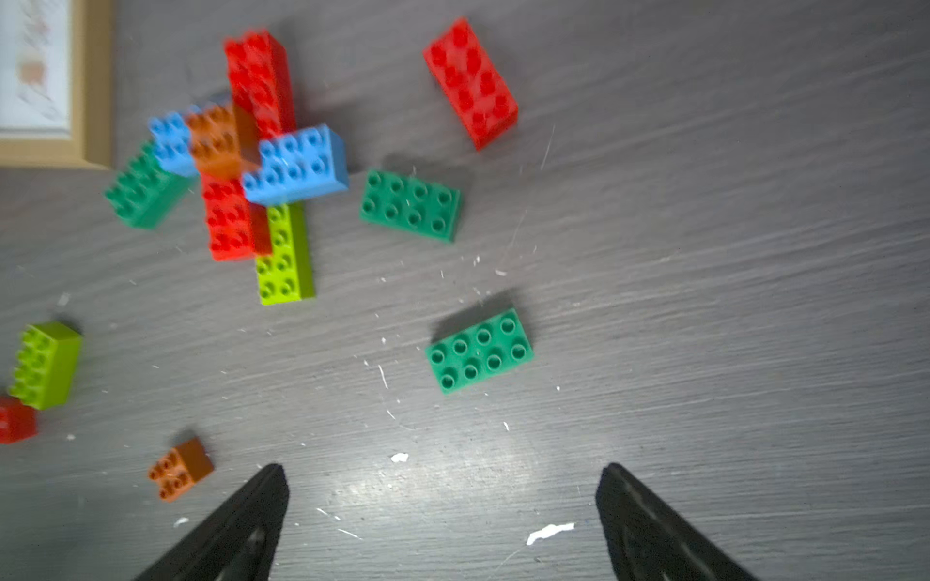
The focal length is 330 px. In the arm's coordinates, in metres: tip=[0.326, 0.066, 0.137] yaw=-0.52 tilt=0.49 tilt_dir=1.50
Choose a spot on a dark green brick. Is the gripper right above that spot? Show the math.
Dark green brick: pixel (479, 351)
Spot straight below the gripper: (491, 375)
Gap right in the image ≈ -0.007 m
Gap up in the image ≈ 0.014 m
Image right, in the arm's axes = (cos(yaw), sin(yaw)) = (cos(-0.52), sin(-0.52)) = (0.868, -0.497)
Image up, in the arm's axes = (-sin(yaw), cos(yaw)) = (0.497, 0.868)
Move = gap right × image right + gap up × image up = -0.007 × (0.868, -0.497) + 0.014 × (0.497, 0.868) = (0.001, 0.016) m
Goal = tip + move = (0.326, 0.066) + (0.001, 0.016) = (0.327, 0.082) m
Distance to move = √(0.001² + 0.016²) = 0.016 m
Lined up (within 0.02 m)? 0.016 < 0.02, so yes
